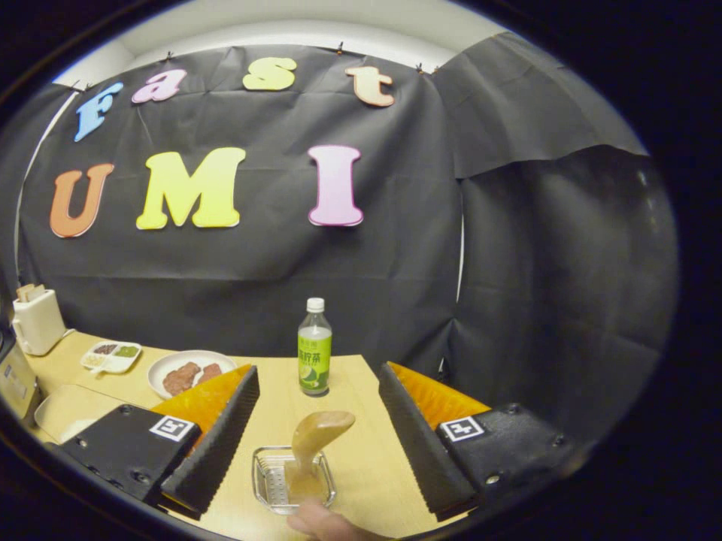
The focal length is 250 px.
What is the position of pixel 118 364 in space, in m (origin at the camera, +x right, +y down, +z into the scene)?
(-0.547, 0.253, 0.303)

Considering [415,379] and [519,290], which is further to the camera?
[519,290]

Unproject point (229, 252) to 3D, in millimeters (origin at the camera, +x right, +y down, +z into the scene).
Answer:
(-390, -66, 652)

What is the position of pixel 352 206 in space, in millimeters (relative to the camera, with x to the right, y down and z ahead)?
(-23, -237, 769)

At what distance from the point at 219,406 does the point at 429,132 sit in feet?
3.635

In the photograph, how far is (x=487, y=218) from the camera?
763 mm

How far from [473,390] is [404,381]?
36.05 inches

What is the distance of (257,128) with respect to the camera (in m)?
0.636

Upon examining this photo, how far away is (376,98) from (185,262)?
1003 mm

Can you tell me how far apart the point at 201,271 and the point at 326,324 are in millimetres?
463

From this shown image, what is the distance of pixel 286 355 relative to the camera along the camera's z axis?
756 mm

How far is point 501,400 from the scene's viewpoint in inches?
25.62

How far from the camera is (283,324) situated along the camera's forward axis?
2.433 ft

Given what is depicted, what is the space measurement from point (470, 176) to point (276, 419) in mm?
1018

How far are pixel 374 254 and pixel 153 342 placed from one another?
0.826 meters

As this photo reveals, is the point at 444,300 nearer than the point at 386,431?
No

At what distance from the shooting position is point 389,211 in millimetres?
813

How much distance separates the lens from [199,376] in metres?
0.383

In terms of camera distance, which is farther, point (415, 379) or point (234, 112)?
point (234, 112)

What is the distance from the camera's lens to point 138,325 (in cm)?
51.4

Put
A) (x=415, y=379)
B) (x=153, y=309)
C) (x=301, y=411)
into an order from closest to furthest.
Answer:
(x=415, y=379)
(x=301, y=411)
(x=153, y=309)

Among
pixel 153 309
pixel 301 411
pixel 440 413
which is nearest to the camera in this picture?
pixel 440 413

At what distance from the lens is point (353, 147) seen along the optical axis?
753mm
